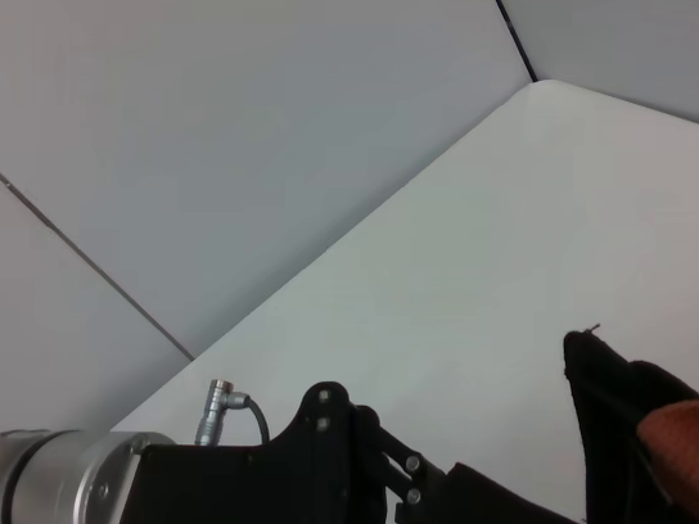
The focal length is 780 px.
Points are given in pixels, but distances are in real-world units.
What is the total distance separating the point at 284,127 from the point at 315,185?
62 millimetres

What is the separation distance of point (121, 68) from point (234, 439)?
0.956 feet

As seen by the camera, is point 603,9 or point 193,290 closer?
point 603,9

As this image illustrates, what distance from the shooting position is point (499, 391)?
1.593 feet

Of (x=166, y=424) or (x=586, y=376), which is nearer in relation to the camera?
(x=586, y=376)

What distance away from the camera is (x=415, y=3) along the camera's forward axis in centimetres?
65.9

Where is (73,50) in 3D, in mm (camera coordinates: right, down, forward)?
(-201, -154, 565)

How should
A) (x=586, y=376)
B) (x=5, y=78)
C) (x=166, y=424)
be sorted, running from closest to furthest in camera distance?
(x=586, y=376) → (x=5, y=78) → (x=166, y=424)

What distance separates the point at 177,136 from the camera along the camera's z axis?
0.623m

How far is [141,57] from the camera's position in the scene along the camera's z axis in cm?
58.7

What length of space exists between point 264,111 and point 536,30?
243 mm

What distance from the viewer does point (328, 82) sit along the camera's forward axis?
65.7cm

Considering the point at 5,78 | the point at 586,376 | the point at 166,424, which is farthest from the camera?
the point at 166,424

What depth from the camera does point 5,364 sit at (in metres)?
0.646

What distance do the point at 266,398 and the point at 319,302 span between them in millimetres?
94

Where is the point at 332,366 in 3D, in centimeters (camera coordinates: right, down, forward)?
(-1.3, 7.8, 58.2)

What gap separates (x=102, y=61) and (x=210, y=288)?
217mm

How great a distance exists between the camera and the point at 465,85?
709mm

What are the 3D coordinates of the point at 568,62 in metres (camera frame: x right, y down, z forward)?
(0.185, -0.169, 0.662)

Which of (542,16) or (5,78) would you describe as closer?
(5,78)

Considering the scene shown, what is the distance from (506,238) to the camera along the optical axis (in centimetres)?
58.0

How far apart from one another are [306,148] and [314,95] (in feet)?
0.151

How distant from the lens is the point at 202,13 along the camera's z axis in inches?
23.35
